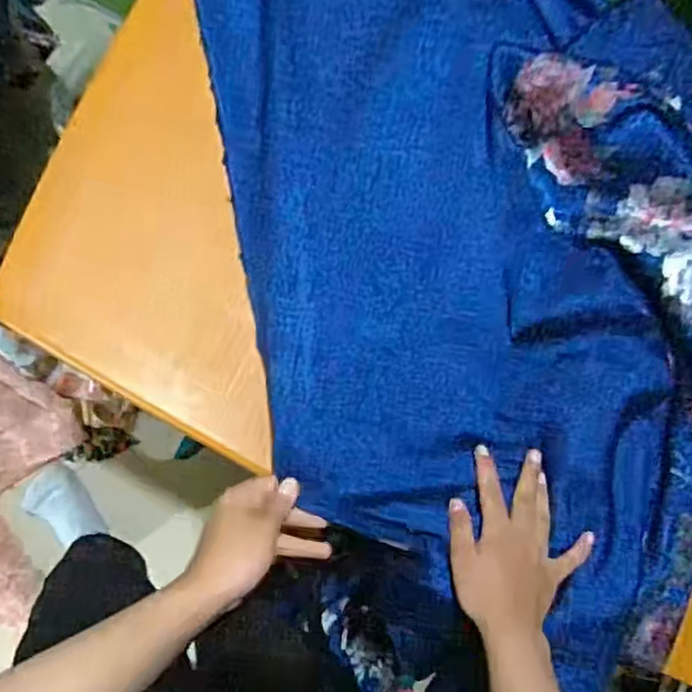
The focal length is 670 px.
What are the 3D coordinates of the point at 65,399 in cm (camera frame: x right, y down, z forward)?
(-49.5, 10.2, 116.2)

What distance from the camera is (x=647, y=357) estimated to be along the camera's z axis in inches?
22.38

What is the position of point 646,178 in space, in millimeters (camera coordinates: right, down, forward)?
(240, -128, 582)

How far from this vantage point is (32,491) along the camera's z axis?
1.171 metres

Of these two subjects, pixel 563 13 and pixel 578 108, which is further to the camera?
pixel 563 13

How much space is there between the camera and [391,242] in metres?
0.592

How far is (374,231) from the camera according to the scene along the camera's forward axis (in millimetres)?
589

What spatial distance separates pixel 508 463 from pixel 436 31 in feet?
1.214

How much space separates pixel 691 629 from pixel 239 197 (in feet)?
1.981

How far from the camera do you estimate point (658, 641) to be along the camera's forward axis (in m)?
0.580

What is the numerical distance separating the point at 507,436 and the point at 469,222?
0.612 ft

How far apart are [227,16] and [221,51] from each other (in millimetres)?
27

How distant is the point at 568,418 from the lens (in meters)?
0.575

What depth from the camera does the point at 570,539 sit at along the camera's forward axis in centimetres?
55.2

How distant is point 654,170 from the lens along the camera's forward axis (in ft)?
1.889

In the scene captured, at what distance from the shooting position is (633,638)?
0.584 meters

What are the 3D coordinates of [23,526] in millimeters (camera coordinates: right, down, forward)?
(-589, 334, 1164)

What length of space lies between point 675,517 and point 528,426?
0.146 metres

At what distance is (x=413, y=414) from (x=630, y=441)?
0.182m
